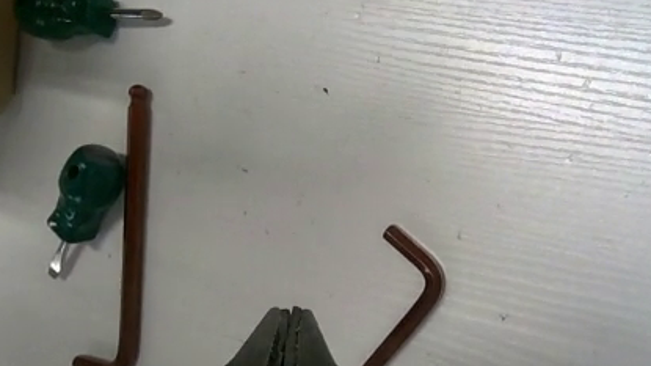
Q: Do I correct left or right to get aligned with the green screwdriver near 91,178?
A: left
Q: Depth to the green screwdriver near 91,178, please. I need it in inches. Digits only.
A: 13.6
